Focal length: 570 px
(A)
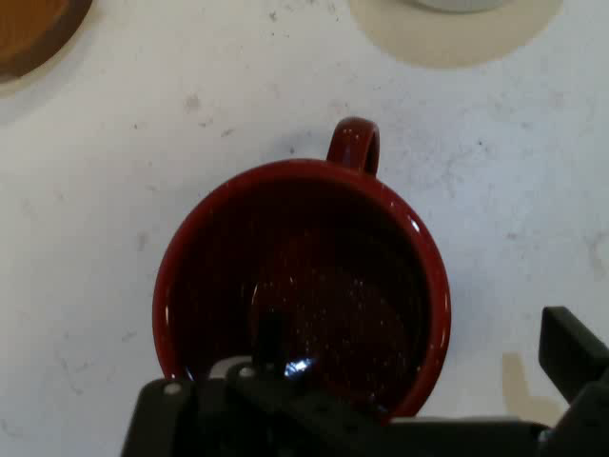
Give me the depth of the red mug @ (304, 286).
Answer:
27.2 centimetres
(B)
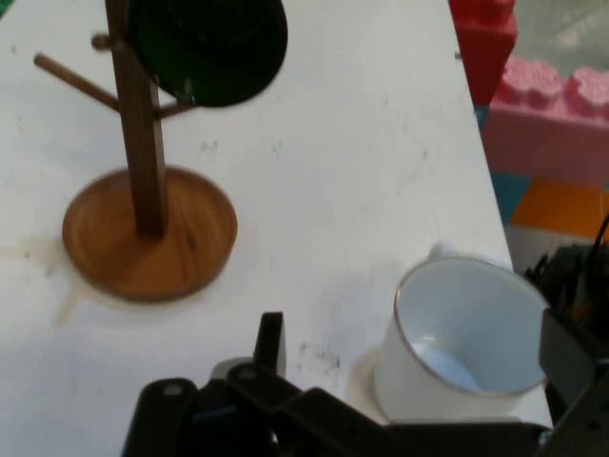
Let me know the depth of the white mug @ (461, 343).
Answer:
44.5 centimetres
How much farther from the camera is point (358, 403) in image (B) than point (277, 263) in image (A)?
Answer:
15.7 centimetres
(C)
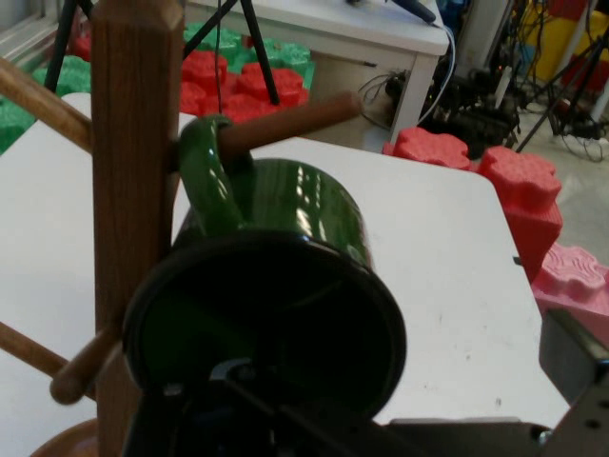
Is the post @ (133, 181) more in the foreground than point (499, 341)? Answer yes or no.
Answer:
Yes
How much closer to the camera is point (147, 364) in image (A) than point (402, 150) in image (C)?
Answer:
66.2 centimetres
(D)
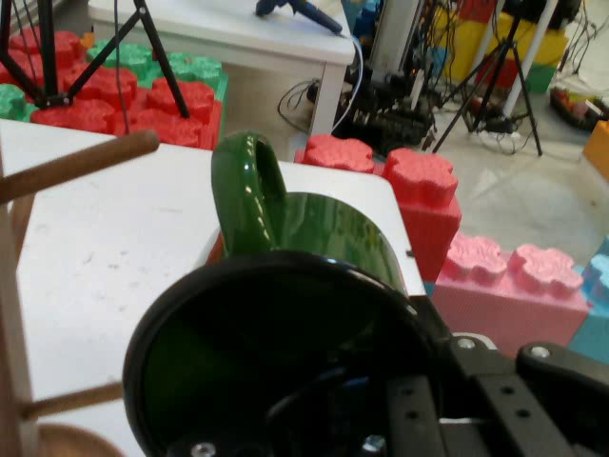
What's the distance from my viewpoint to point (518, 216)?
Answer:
212.0 centimetres
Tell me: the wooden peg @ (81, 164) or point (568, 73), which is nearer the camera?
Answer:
The wooden peg @ (81, 164)
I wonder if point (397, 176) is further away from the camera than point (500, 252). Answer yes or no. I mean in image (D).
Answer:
No
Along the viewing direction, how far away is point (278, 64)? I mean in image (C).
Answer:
119.8 centimetres
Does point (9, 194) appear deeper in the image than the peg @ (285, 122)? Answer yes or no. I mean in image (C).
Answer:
Yes
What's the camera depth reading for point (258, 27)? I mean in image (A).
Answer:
30.4 centimetres
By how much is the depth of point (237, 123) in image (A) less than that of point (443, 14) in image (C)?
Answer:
220.9 centimetres
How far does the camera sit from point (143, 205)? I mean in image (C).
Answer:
18.3 centimetres
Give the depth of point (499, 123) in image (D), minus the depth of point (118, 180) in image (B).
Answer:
205.7 centimetres
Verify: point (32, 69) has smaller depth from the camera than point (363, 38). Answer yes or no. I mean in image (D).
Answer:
Yes
